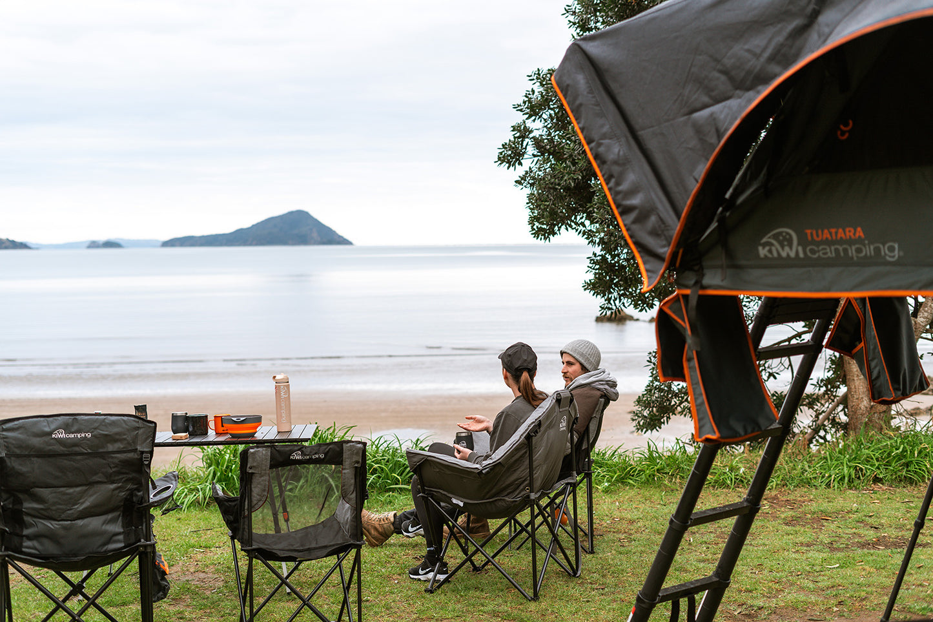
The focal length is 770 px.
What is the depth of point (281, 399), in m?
4.777
